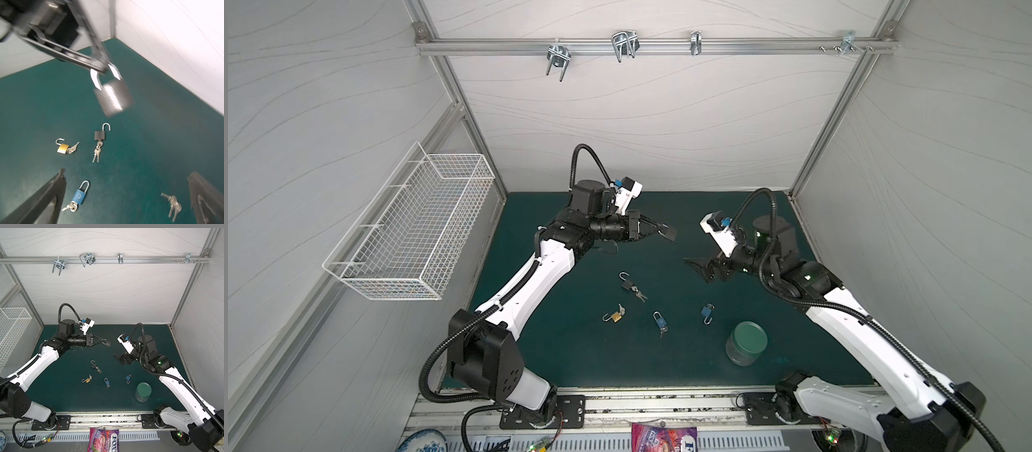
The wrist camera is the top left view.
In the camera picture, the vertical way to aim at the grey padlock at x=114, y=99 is up.
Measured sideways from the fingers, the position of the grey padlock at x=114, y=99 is 0.4in left.
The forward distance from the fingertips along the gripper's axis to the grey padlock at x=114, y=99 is 2.0in.
